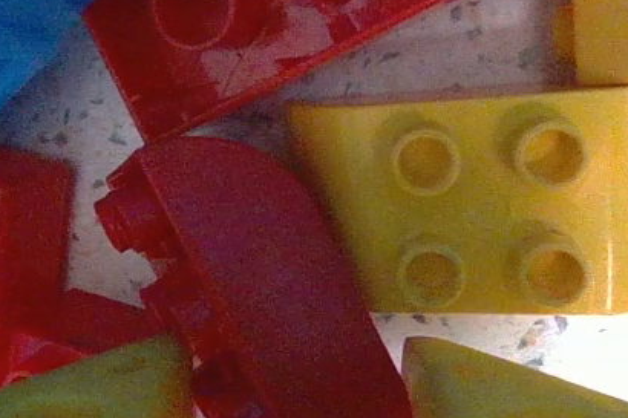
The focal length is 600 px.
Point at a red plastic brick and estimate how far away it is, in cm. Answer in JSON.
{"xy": [256, 291], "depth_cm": 7.2}
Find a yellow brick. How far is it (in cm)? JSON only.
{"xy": [536, 202], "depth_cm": 8.0}
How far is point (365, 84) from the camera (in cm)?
10.3
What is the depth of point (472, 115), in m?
0.080
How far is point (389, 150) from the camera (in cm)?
8.4
